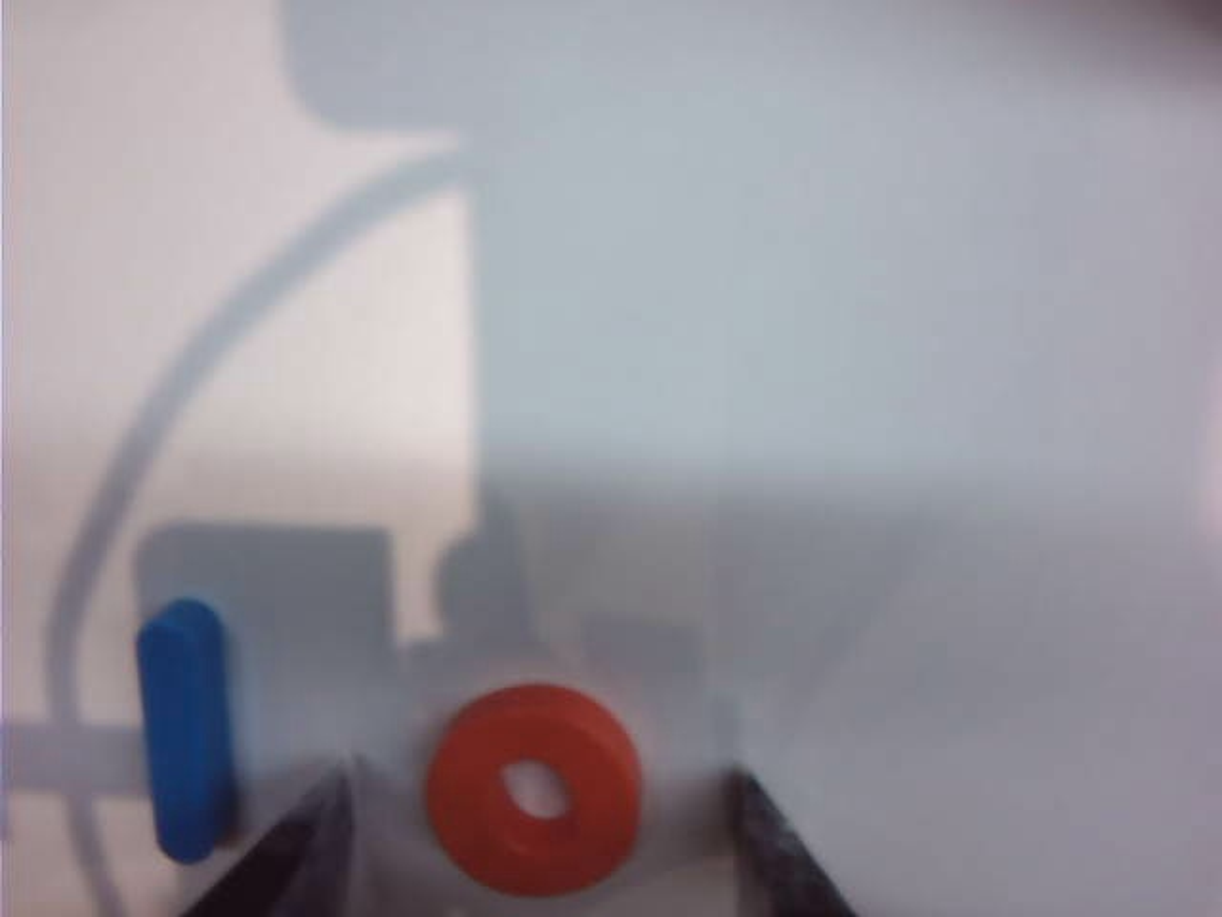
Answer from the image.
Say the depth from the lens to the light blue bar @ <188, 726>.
9.9 cm.

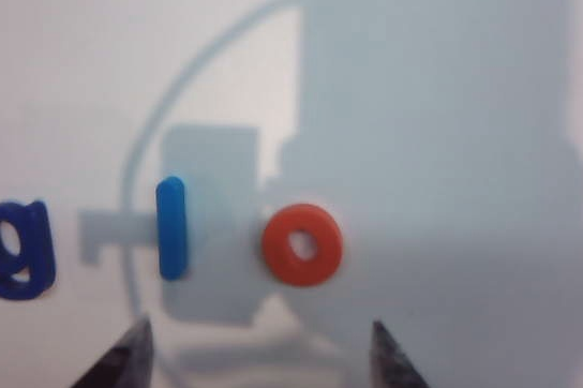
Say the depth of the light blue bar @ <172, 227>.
15.2 cm.

